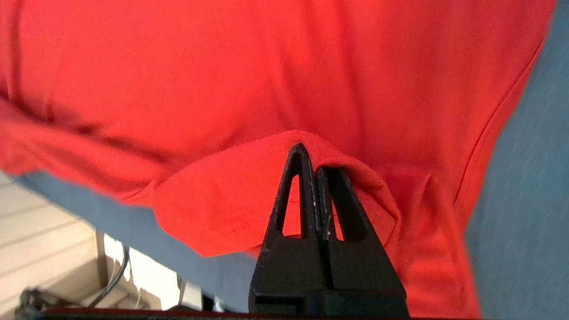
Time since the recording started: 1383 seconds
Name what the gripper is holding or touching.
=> Red cloth.
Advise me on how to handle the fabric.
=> Pinch a fold and lift gently.
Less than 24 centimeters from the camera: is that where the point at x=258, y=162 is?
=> yes
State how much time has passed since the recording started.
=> 1383 seconds have passed since the recording started.
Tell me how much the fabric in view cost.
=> Can't tell from the photo.
